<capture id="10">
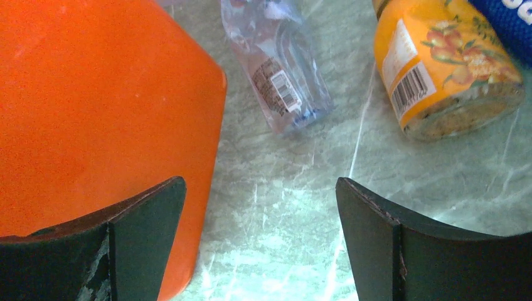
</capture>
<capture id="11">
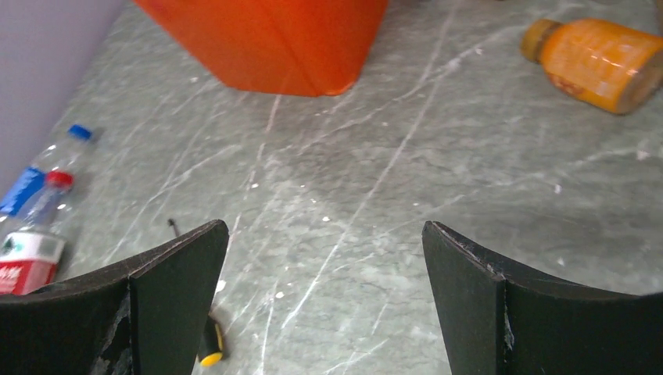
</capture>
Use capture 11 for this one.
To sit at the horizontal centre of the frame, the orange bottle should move left.
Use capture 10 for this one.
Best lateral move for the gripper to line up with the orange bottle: right.
